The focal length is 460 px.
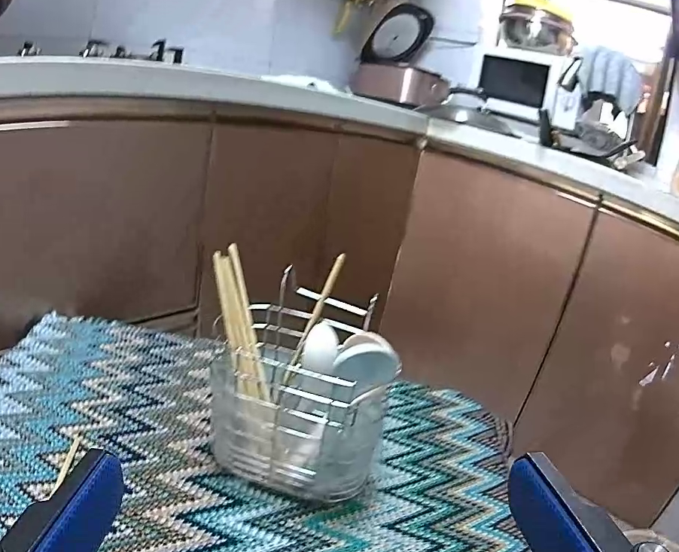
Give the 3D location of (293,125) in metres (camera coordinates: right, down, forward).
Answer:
(-0.077, -0.261, 0.773)

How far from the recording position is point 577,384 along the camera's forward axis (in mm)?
932

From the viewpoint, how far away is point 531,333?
99.5 cm

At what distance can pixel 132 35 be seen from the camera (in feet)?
3.229

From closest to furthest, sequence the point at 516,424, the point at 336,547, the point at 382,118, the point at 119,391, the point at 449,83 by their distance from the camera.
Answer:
the point at 336,547 < the point at 119,391 < the point at 382,118 < the point at 516,424 < the point at 449,83

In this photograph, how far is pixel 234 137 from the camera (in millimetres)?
688

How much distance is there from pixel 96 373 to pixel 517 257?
87.0 centimetres

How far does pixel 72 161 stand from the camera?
50.2 cm

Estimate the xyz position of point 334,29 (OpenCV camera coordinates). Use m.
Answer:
(-0.007, -0.870, 1.475)

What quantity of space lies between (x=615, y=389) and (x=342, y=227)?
70.5cm

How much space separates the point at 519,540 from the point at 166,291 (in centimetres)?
59.9

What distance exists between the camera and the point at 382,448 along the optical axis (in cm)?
44.4

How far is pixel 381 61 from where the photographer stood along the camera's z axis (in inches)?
60.66

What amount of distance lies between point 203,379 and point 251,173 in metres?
0.380

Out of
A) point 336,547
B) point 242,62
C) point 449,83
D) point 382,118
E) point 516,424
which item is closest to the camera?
point 336,547

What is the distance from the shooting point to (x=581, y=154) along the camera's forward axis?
3.887ft

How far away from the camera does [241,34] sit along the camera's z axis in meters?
1.228

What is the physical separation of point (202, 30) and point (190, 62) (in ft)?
0.328

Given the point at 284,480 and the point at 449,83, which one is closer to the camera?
the point at 284,480

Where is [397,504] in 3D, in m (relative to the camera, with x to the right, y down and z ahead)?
(0.054, 0.201, 0.375)

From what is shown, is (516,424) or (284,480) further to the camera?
(516,424)

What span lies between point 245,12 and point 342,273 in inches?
33.31
